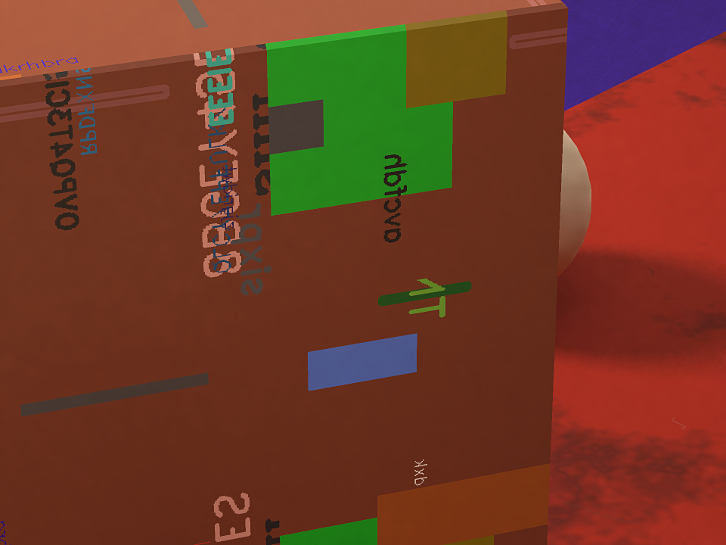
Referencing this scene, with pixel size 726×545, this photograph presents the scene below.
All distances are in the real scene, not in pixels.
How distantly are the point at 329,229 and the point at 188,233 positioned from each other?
2.5 centimetres

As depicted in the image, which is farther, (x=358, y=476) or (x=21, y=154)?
(x=358, y=476)

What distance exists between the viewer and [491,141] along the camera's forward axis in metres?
0.434

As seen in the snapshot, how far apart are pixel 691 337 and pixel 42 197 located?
32.0cm

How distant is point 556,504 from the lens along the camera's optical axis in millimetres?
629

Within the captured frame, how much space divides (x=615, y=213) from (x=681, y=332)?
0.070 m

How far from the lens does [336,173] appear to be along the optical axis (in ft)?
1.404

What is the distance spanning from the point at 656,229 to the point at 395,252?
321 mm

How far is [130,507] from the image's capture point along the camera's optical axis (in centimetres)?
44.9

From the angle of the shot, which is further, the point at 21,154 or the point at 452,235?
the point at 452,235

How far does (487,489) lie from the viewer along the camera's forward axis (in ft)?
1.548

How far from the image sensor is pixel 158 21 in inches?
16.54

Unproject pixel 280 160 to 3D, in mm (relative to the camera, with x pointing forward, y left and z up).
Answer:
(423, 14, 19)

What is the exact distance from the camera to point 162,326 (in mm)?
432

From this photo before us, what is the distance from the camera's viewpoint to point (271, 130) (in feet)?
1.378

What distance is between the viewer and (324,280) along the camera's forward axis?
43.8cm

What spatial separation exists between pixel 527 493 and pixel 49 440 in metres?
0.095

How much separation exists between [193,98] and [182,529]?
3.40 inches

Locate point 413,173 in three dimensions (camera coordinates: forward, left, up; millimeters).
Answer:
(433, -9, 17)

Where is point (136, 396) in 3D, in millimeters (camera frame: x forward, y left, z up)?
(438, 40, -22)
